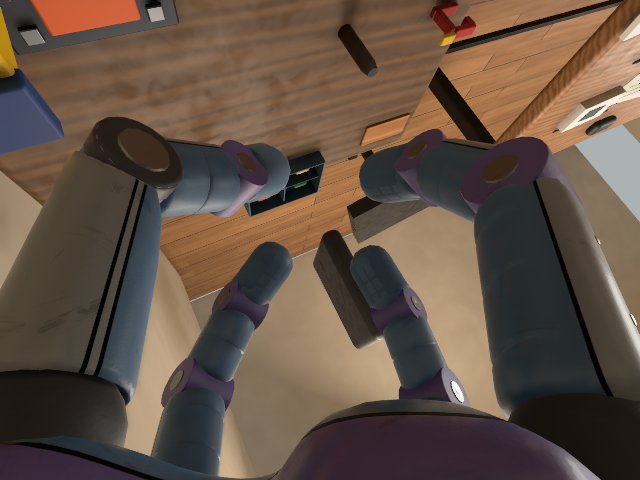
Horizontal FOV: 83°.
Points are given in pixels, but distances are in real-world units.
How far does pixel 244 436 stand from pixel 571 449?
3.505 metres

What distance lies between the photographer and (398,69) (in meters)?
0.520

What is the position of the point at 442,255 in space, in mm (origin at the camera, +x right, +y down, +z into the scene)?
(1344, 170, 3990)

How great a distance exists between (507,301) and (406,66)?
53.4 centimetres

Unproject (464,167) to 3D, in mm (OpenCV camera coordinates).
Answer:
(40, -20, 99)

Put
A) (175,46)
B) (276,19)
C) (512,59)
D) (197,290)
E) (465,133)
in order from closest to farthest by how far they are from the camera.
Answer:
(175,46), (276,19), (465,133), (512,59), (197,290)

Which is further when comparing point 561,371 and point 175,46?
point 175,46

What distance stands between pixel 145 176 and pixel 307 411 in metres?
3.484

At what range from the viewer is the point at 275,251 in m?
0.177

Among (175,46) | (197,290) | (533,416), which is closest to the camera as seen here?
(533,416)

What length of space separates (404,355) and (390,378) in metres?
3.544

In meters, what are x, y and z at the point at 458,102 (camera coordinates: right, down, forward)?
(0.527, -0.523, 1.383)

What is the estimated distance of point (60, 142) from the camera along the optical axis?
1.211ft

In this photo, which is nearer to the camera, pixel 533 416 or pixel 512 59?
pixel 533 416

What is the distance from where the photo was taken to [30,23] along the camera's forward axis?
0.829 feet

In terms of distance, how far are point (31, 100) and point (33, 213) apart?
2.212 feet

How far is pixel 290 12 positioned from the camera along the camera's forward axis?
360 mm

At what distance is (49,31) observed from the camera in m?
0.254

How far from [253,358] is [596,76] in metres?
3.114

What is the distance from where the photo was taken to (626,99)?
126.7 centimetres

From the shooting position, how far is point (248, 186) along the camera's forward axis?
0.121 m

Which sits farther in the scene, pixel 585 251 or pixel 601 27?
pixel 601 27

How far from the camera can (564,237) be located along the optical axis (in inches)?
2.61
